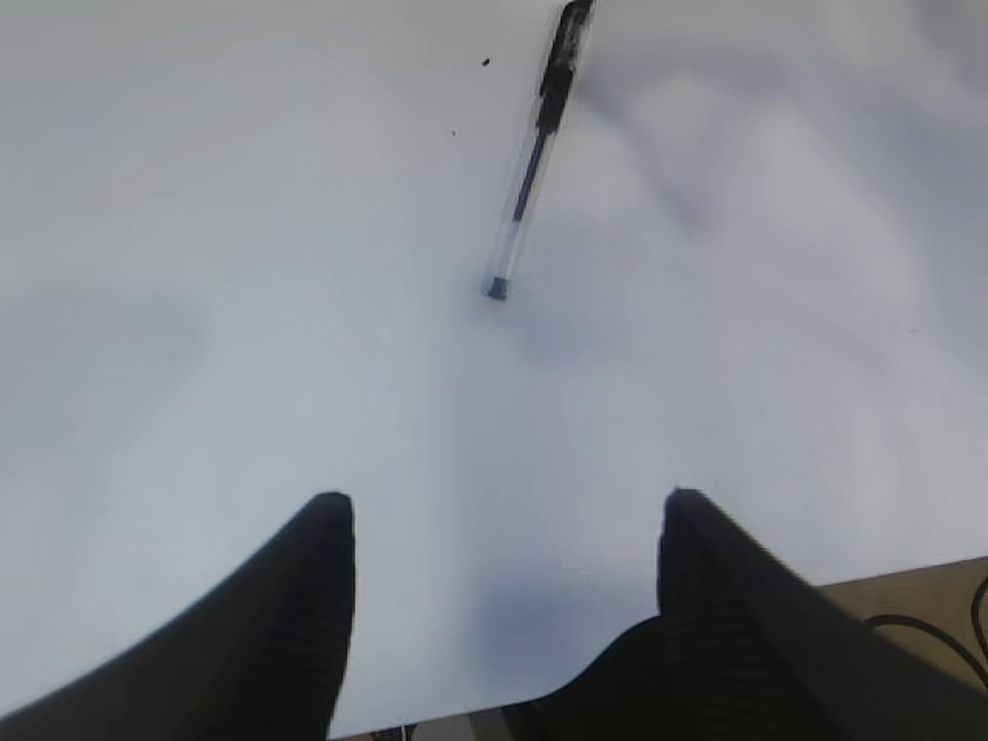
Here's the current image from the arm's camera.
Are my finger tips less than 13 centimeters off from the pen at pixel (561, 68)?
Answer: no
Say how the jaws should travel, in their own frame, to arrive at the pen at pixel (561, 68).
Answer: right by 2.6 centimeters / up by 6.6 centimeters / forward by 27.2 centimeters
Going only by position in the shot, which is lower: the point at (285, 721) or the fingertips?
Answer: the point at (285, 721)
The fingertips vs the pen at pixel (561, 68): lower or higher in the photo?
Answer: lower
